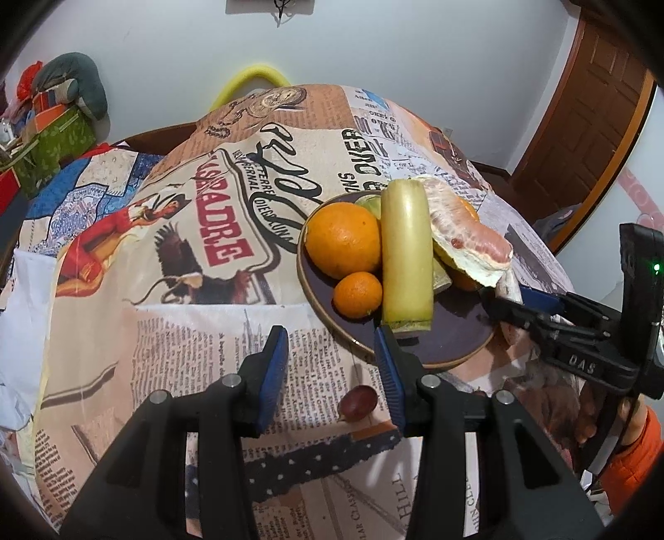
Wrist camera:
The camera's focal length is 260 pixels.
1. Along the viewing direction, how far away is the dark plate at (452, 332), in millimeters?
186
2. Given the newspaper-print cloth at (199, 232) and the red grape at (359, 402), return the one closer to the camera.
red grape
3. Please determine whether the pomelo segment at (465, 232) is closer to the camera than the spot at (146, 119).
Yes
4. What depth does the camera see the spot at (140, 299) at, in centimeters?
14.9
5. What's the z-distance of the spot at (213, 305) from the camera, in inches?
6.4
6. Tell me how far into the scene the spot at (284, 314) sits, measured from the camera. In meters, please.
0.173
